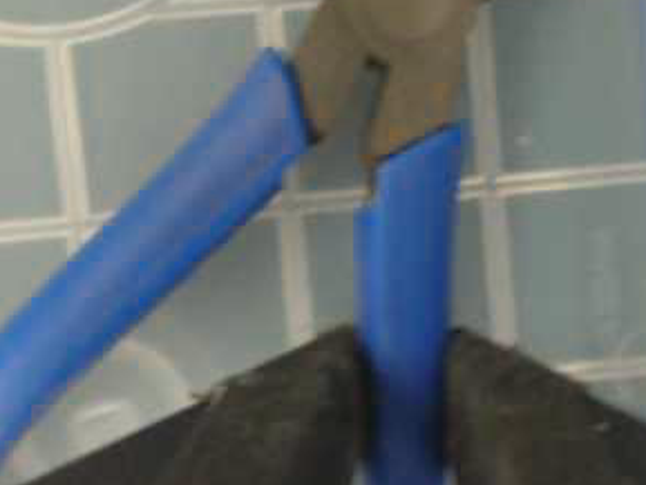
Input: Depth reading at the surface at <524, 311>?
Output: 178 millimetres
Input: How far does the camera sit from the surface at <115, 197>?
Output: 173 millimetres
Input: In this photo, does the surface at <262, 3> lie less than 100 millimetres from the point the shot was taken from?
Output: No
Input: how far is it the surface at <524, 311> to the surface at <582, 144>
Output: 22 millimetres
